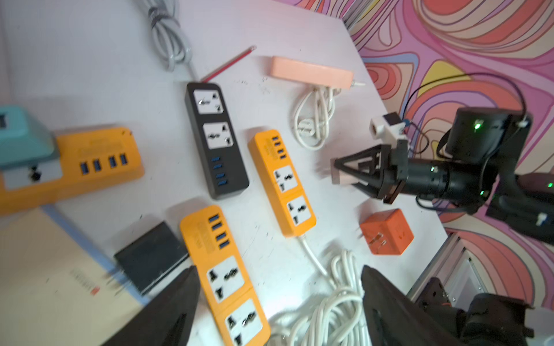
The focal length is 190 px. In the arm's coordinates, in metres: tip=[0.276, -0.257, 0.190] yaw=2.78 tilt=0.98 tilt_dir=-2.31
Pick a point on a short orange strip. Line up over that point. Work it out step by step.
Short orange strip: pixel (223, 270)
Going straight down, the gripper lands at: (214, 270)
Offset right in the picture: about 0.010 m
Offset up in the picture: about -0.001 m
Picture right, in the arm's axes = (cos(yaw), sin(yaw)) = (cos(2.78), sin(2.78)) = (-0.935, 0.354)
Picture up, in the arm's axes = (-sin(yaw), cos(yaw)) = (-0.354, -0.935)
Move = offset right * picture right + offset up * picture up = 0.010 * (-0.935, 0.354) + (-0.001) * (-0.354, -0.935) = (-0.009, 0.004) m
New position = tip + move = (0.276, -0.257) + (-0.009, 0.004) = (0.267, -0.253) m
Length of the move = sqrt((-0.009)^2 + 0.004^2) = 0.010 m
Lined up to begin with (within 0.02 m)? 0.010 < 0.02, so yes
